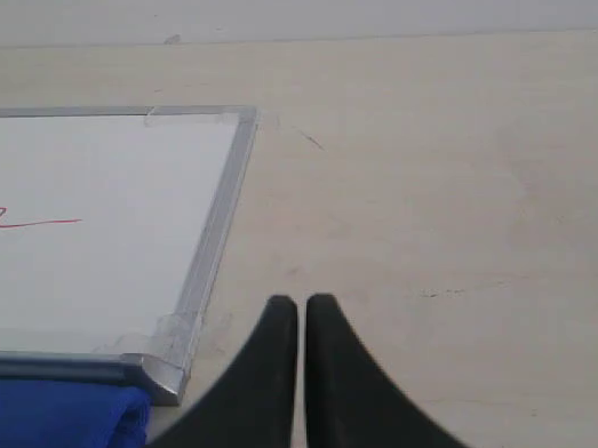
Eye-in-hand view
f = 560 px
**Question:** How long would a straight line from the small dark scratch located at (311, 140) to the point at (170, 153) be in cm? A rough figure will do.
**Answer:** 12 centimetres

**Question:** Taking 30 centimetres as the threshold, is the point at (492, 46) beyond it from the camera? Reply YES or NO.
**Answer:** YES

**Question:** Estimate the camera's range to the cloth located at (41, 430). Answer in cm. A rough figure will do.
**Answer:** 26 centimetres

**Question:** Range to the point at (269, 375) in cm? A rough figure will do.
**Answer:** 9 centimetres

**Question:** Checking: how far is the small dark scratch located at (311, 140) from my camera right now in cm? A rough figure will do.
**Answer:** 49 centimetres

